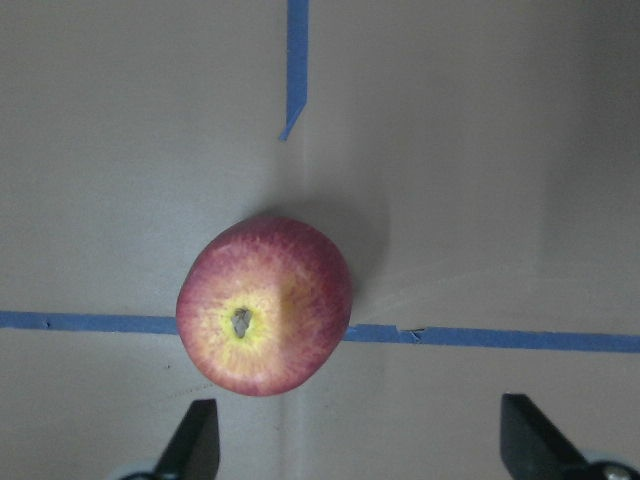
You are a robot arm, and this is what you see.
Query: camera to the surface at 96,173 distance pls
Result: I'd estimate 23.7 cm.
Query: Judging from the image, how far is the surface at 94,307 from the surface at 150,218?
Result: Close to 6.0 cm.
Query: Checking: how far is the surface at 184,206 from my camera right now?
Result: Looks like 23.7 cm.
Query: How far away from the viewer does the surface at 326,389 sit?
Result: Roughly 25.3 cm.
